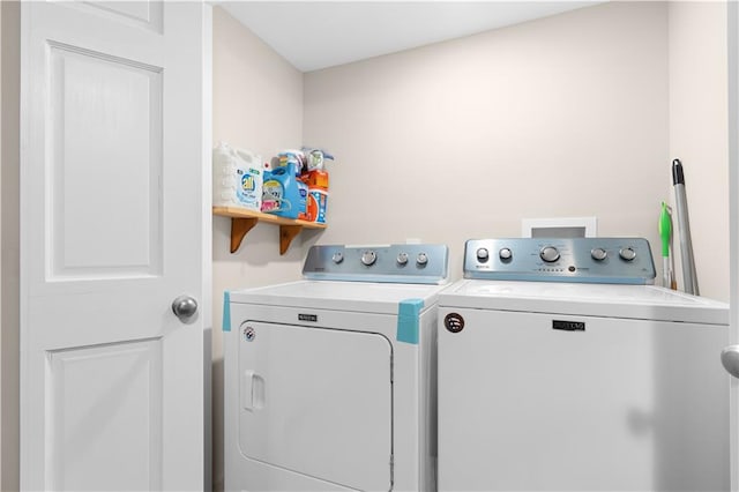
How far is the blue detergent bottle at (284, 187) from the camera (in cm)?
182.2
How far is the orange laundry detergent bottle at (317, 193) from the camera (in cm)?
210.7
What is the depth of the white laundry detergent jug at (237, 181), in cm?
160.3
